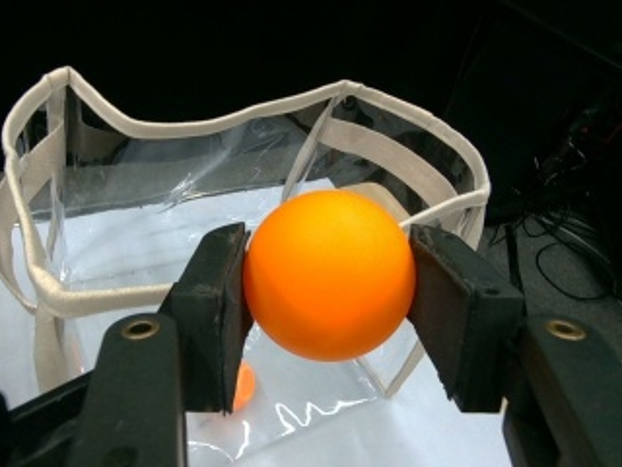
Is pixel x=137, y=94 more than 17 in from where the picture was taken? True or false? true
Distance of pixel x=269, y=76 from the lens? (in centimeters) I'd say 119.6 cm.
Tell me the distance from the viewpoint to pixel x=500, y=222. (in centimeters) Maybe 165.4 cm.
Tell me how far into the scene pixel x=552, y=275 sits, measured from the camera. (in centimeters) It's 154.6 cm away.
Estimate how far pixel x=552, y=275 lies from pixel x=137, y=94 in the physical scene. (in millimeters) My estimate is 1489 mm.
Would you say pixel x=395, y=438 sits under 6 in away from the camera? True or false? false
